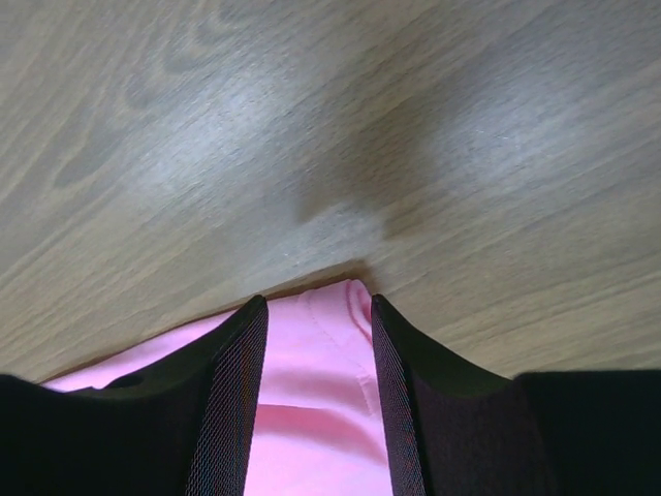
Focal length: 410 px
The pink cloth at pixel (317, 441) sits 4.9 in from the gripper's fingertips.
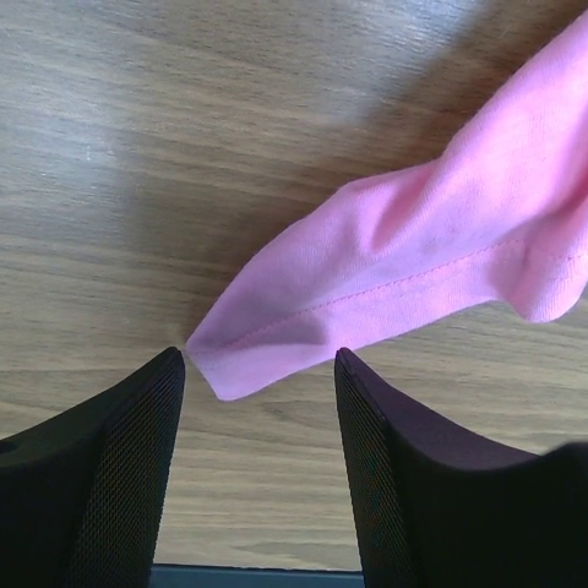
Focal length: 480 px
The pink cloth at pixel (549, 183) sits 3.6 in from the gripper's fingertips.
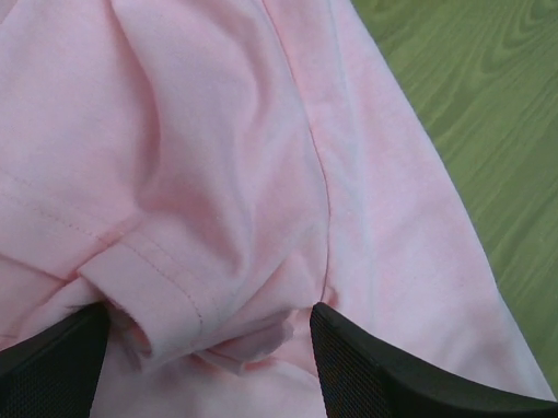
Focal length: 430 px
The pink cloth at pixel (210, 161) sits 2.0 in from the gripper's fingertips.
